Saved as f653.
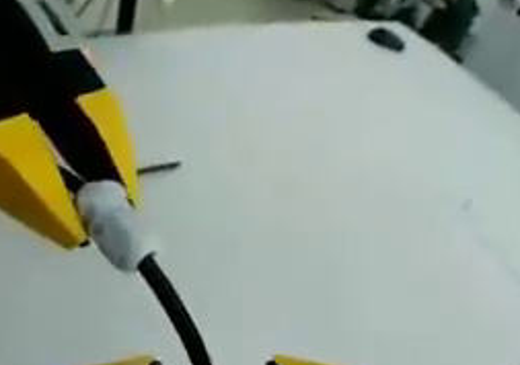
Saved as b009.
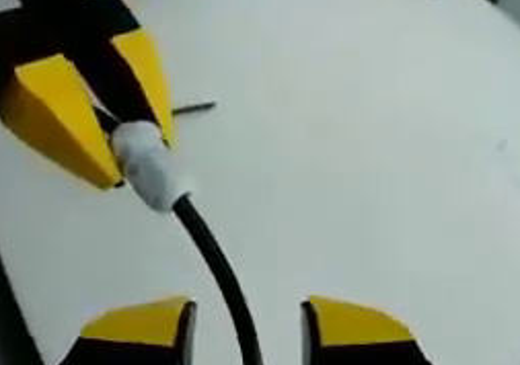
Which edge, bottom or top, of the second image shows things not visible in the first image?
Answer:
bottom
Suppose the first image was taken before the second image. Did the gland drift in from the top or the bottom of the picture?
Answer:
the bottom
